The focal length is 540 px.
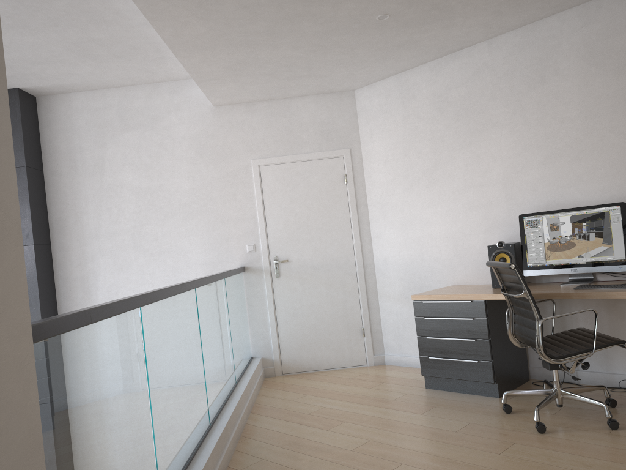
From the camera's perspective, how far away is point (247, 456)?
3.29m

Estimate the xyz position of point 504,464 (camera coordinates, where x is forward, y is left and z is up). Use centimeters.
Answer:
(278, -98, -118)

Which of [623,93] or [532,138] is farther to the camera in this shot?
[532,138]

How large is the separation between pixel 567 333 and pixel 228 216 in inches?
125

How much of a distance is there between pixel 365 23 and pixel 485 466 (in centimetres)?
285

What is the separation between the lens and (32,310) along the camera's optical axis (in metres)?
5.02

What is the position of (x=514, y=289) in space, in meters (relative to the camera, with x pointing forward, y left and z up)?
(3.41, -1.27, -0.34)

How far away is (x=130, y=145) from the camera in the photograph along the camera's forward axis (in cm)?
536

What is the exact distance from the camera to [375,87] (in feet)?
16.9

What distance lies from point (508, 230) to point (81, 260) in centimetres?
398

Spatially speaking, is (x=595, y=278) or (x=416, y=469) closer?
(x=416, y=469)

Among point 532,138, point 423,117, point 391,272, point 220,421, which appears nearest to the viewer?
point 220,421

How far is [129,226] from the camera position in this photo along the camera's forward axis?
17.5ft

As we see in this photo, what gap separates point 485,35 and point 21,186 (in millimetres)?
4284

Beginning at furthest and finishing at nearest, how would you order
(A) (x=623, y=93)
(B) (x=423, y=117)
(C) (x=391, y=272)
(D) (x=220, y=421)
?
(C) (x=391, y=272) > (B) (x=423, y=117) > (A) (x=623, y=93) > (D) (x=220, y=421)

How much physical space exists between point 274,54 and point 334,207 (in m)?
1.71

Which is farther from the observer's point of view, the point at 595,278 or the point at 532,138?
the point at 532,138

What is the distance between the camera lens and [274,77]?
4.66 m

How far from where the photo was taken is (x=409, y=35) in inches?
159

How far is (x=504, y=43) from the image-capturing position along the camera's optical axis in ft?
13.9

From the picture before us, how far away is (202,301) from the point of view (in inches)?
136

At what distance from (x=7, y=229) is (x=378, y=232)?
13.9 ft

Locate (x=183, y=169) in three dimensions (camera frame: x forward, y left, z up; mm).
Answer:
(5349, 1282, 648)
